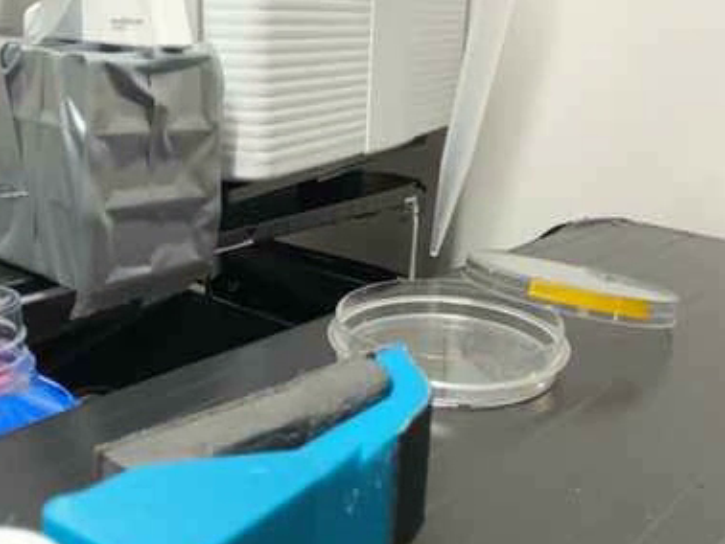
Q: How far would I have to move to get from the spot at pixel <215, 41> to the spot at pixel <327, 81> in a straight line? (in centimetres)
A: 8.3 centimetres
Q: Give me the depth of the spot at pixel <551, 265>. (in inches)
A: 15.9 inches
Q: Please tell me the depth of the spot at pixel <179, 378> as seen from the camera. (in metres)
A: 0.316 metres
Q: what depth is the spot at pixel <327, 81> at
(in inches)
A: 19.9 inches
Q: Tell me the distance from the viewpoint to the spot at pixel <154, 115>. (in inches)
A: 15.8 inches
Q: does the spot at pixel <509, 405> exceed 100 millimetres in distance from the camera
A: yes
